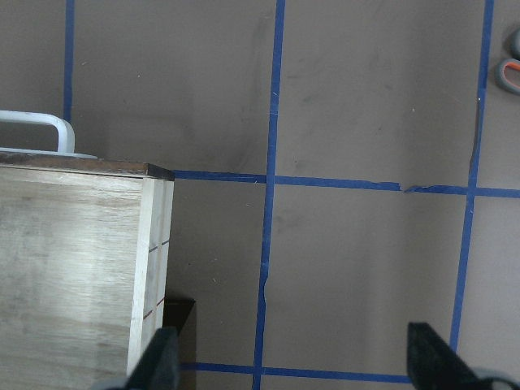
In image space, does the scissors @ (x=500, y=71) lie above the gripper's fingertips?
Yes
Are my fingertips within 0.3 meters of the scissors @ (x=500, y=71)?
No
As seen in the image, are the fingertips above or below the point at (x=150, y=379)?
Above
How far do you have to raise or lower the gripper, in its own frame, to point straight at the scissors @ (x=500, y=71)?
Up 0.171 meters
